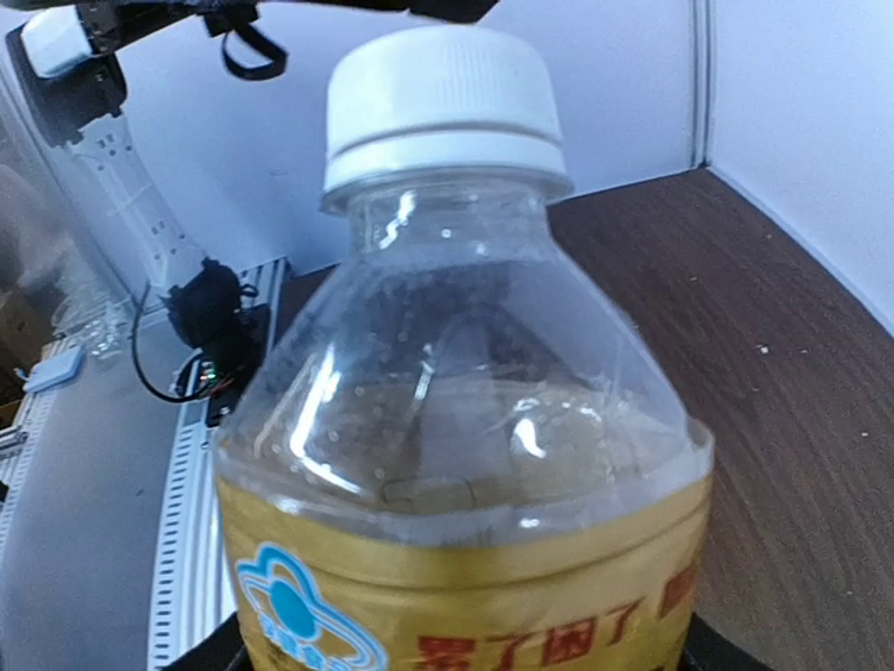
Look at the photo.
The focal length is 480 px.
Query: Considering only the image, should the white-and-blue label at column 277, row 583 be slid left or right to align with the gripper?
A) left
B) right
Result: B
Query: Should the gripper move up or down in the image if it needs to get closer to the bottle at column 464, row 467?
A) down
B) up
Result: B
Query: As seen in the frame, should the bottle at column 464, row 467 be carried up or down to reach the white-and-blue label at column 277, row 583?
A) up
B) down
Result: B
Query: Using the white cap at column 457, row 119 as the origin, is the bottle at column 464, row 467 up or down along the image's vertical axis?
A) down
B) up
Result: A
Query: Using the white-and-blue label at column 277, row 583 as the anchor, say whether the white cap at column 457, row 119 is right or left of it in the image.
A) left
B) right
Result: B
